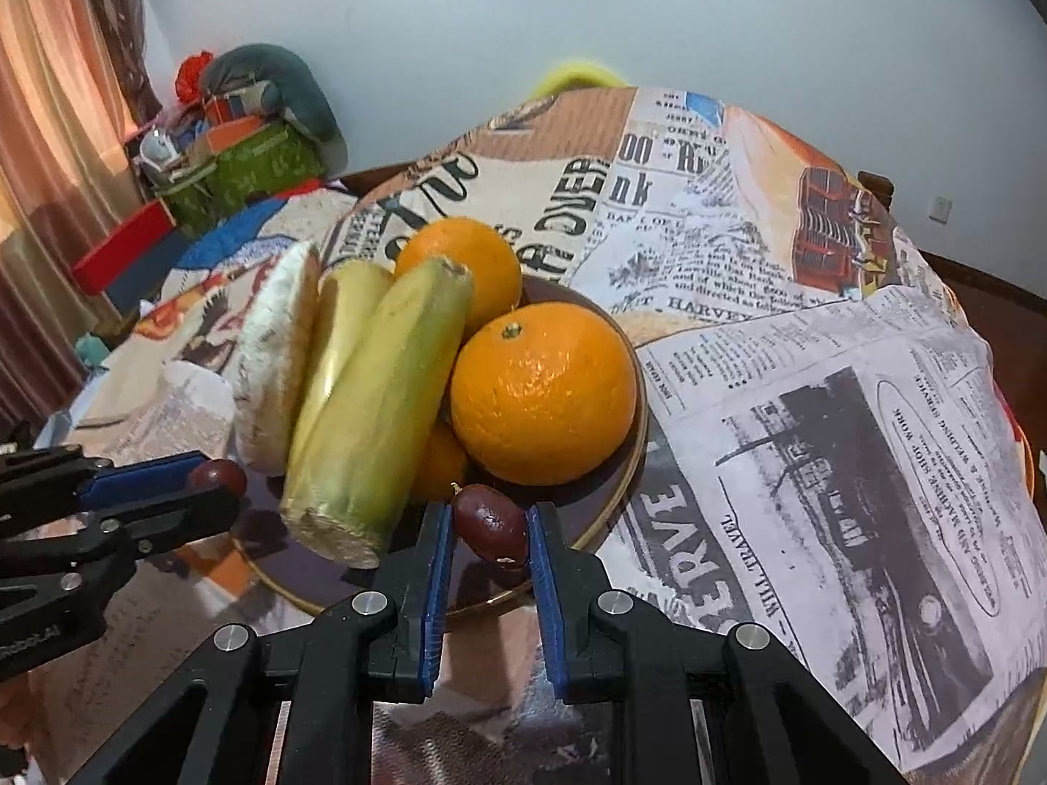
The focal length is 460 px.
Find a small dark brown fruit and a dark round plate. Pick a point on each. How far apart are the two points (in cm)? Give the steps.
Small dark brown fruit: at (488, 518), depth ≈ 12.0 cm
Dark round plate: at (288, 568), depth ≈ 15.1 cm
Gap in the image plane ≈ 8.0 cm
Depth gap = 15.1 − 12.0 = 3.1 cm
Straight-line distance = √(gap in the image plane² + depth gap²) = √(8.0² + 3.1²) = 8.6 cm
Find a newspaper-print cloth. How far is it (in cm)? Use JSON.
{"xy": [748, 525], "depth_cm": 13.8}
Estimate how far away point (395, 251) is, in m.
0.346
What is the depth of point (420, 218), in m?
0.372
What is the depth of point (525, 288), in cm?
22.8
